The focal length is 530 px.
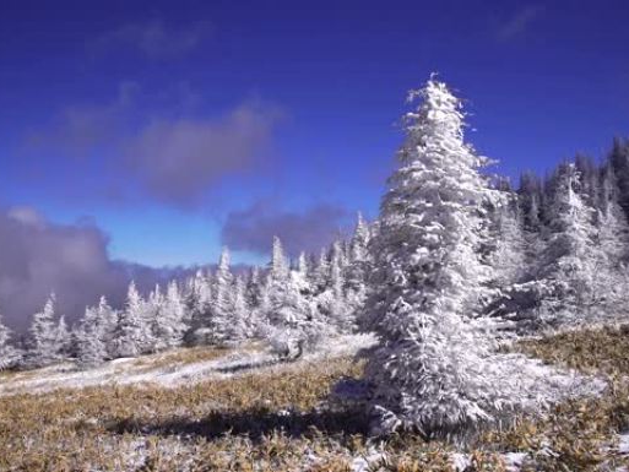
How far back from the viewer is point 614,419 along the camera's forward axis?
1104 centimetres

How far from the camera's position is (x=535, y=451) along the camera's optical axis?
9580 mm

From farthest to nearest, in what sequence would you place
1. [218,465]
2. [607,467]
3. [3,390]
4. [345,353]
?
[3,390] → [345,353] → [218,465] → [607,467]

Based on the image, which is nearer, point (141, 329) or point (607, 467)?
point (607, 467)

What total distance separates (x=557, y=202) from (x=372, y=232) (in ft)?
64.6

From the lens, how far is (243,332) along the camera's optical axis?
6222cm

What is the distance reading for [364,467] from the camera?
32.1 ft

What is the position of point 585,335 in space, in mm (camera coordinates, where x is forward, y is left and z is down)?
(22562, -11849, 4345)

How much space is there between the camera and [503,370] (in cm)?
1181

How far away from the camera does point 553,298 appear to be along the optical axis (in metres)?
27.8

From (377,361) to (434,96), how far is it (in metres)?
6.51

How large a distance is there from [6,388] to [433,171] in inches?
1866

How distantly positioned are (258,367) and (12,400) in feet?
41.2

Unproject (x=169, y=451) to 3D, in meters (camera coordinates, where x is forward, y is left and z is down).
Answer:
(12.49, 3.32, 4.98)

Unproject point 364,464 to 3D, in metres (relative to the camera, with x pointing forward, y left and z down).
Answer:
(10.27, -0.98, 4.43)

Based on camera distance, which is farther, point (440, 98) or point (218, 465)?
point (440, 98)

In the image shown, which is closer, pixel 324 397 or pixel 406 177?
pixel 406 177

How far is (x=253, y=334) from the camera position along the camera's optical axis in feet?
217

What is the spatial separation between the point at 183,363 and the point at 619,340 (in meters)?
32.0

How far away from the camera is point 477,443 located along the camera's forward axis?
10.7 metres

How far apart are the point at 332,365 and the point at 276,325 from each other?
9480 mm

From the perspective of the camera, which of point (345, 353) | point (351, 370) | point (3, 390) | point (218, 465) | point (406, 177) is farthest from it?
point (3, 390)

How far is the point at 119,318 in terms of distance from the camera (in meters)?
74.1
